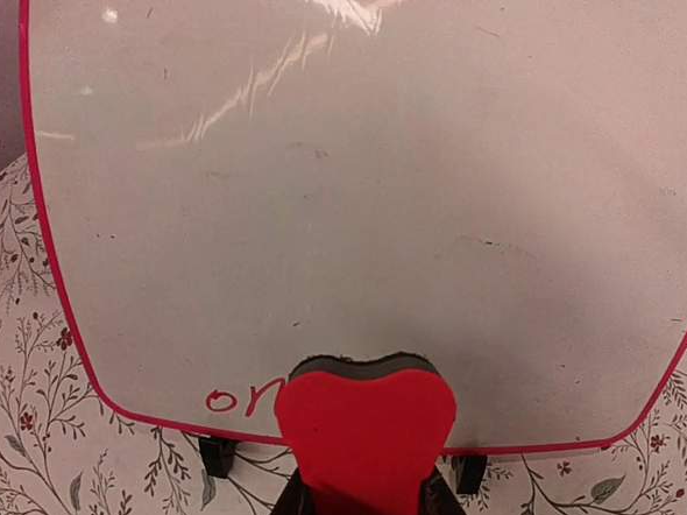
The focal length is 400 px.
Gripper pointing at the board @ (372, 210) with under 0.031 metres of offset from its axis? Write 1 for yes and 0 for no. 0
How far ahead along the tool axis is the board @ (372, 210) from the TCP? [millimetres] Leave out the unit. 70
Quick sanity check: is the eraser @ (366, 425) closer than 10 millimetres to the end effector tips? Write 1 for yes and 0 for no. 0
